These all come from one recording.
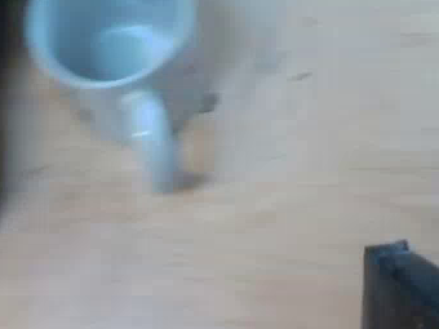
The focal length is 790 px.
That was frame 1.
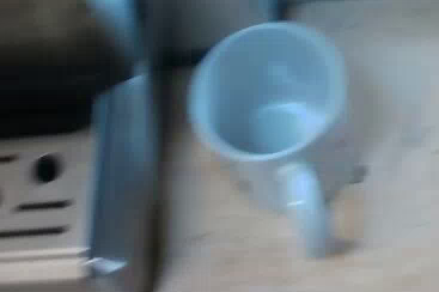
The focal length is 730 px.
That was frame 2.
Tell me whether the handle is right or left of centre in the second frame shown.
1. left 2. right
2. right
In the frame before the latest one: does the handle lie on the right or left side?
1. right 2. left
2. left
